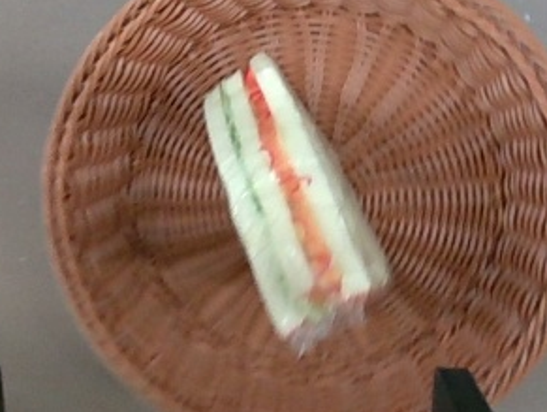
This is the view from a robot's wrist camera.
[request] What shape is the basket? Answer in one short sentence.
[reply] The basket is round.
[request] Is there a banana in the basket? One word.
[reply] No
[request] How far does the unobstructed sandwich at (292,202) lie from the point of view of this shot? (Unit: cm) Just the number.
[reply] 34.5
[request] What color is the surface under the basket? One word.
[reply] Gray
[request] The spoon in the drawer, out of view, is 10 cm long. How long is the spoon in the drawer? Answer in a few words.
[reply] 10 cm long
